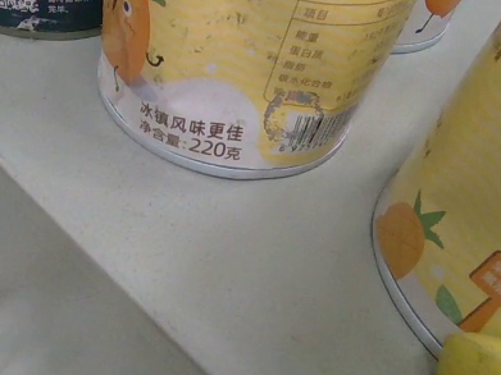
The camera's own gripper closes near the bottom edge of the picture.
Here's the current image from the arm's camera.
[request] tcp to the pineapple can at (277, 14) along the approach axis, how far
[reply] approx. 2.8 cm
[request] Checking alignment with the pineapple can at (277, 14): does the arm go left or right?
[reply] right
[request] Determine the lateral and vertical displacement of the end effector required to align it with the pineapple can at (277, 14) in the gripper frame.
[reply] right by 1.6 cm, up by 5.9 cm
